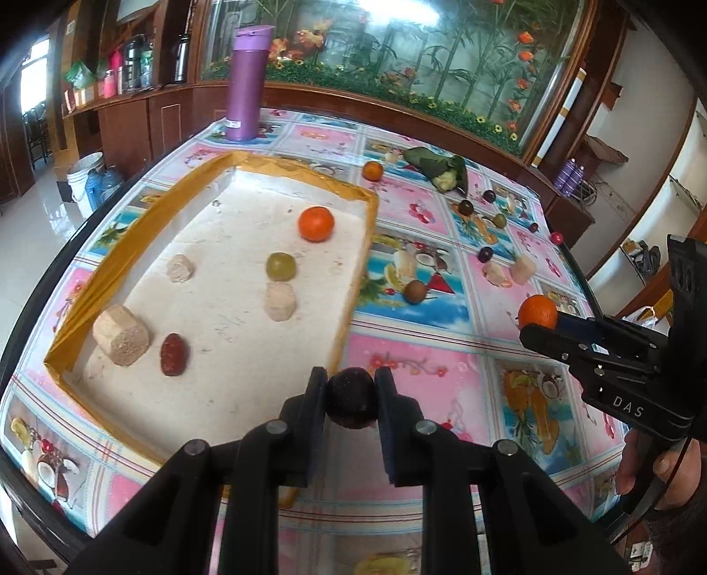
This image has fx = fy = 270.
Input: Pixel (340,505): more than 70 millimeters from the lens or not? Reply YES or NO.
Output: YES
Input: From the camera, how far is pixel (243,283)?
Output: 215 millimeters
Input: Measure how much further back pixel (267,315) is relative to pixel (271,401).
Output: 38 millimeters
Input: How far does pixel (117,273) lie from the point of view of this shot?
Output: 155 millimeters
Input: What distance is pixel (269,520) from the camera at?
Output: 42 millimeters
Input: does the camera sit more than 2000 millimeters from pixel (214,108)
Reply YES or NO.
Output: NO
